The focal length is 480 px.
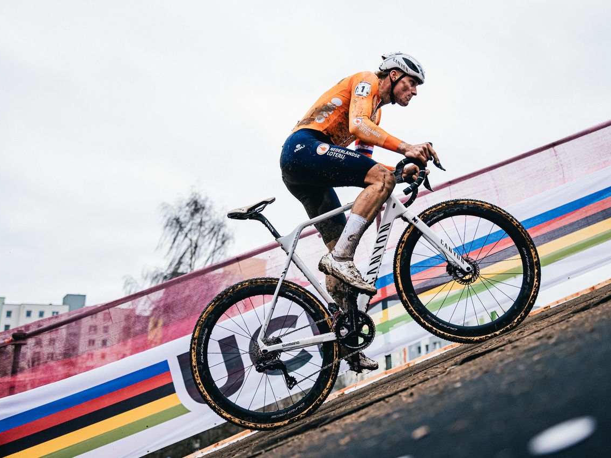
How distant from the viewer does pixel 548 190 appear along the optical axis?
19.7ft

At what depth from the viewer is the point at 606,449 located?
1.16 metres

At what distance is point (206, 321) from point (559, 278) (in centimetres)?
436

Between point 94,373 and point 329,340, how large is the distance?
295 cm

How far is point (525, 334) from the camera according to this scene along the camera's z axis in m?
2.61

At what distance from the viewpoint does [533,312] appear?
4879 mm

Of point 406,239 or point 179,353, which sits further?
point 179,353

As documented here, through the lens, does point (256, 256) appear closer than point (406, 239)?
No

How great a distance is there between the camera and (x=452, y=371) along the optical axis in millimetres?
2370

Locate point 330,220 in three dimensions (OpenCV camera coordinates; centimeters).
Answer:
(18, -6, 356)

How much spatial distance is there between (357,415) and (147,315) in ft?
11.7

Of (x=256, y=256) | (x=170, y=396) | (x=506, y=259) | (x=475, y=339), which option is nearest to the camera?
(x=475, y=339)

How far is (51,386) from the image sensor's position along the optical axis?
4693mm

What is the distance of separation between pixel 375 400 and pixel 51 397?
3.66 metres

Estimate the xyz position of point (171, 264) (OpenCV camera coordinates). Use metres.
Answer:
(-7.12, 1.87, 25.41)

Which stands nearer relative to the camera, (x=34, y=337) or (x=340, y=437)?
(x=340, y=437)

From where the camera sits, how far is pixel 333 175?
317cm

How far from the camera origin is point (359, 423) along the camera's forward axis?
210 cm

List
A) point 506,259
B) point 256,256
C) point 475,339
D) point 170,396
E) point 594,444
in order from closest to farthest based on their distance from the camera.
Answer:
point 594,444 < point 475,339 < point 506,259 < point 170,396 < point 256,256

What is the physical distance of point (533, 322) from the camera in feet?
10.7

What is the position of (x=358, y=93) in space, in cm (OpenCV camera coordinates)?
(35, -91, 323)

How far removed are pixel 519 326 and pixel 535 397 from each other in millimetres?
1806

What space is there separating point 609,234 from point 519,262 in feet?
9.33
